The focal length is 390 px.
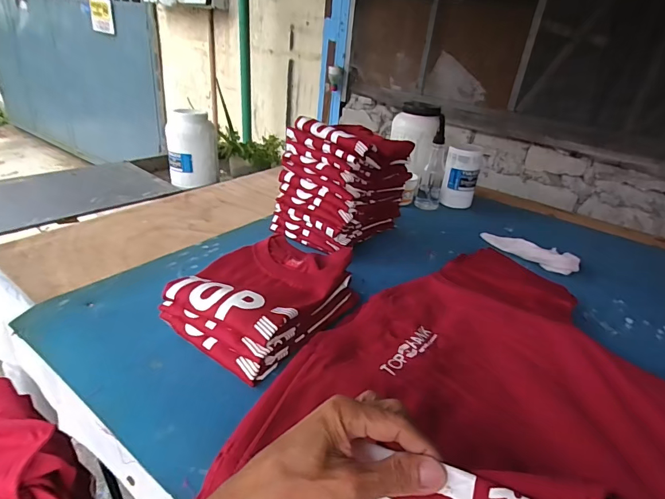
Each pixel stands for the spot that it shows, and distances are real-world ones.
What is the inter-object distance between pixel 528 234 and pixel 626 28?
0.757m

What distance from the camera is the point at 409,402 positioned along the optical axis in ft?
1.544

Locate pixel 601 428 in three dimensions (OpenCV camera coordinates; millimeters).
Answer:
(316, 211, 455)

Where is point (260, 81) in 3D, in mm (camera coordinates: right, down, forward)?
(-395, -923, 2163)

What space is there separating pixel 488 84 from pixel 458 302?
110.1 cm

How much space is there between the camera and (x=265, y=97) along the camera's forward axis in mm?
2180

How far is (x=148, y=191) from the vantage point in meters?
1.179

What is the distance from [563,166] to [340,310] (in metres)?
1.105

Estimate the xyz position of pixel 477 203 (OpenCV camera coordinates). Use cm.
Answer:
(45.8, -14.6, 123.2)

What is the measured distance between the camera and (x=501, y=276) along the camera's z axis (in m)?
0.722

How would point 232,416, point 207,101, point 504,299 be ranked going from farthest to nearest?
1. point 207,101
2. point 504,299
3. point 232,416

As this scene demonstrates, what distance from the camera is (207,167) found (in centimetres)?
128.5

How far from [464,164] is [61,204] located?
1.093 meters

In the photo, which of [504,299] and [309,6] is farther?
[309,6]

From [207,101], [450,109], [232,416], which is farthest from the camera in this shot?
[207,101]

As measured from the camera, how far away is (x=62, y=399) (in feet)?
2.228

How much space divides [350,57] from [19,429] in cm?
161.9

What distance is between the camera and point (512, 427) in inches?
18.01

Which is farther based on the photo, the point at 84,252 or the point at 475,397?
the point at 84,252

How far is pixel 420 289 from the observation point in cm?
66.7

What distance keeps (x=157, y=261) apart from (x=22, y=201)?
566 millimetres

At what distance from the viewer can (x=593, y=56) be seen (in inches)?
49.17

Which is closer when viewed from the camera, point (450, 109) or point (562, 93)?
point (562, 93)
